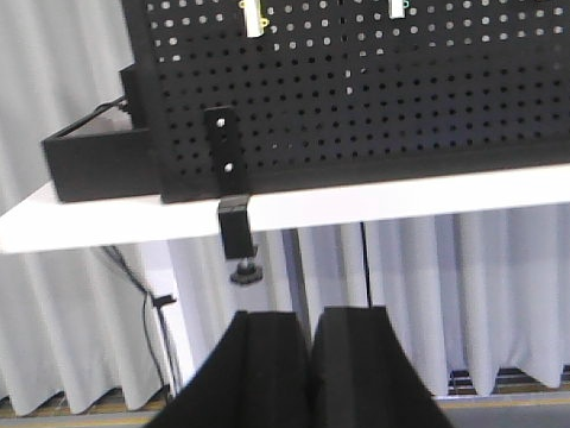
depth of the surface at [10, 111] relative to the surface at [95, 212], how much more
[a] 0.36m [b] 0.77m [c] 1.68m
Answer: b
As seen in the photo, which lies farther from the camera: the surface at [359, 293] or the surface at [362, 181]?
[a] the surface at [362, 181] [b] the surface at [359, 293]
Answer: b
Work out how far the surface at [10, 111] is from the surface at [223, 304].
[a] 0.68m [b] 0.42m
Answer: a
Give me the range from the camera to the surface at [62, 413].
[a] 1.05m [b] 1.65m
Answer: b
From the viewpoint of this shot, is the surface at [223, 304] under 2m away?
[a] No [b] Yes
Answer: b
